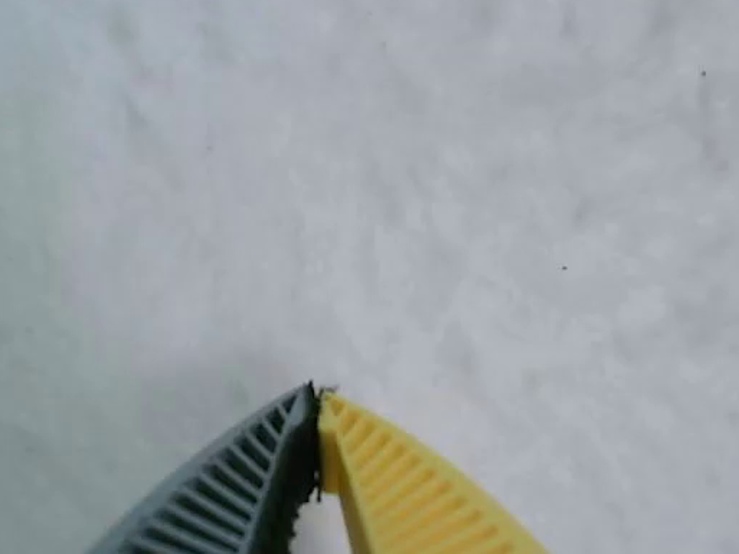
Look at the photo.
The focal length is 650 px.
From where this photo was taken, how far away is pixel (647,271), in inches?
5.6 in
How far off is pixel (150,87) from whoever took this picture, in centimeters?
16.0 cm
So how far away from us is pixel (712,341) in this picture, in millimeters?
140 mm
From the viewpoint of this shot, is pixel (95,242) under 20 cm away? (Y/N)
Y
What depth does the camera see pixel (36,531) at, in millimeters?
139 mm
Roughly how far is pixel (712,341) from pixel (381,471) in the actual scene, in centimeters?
8.1 cm
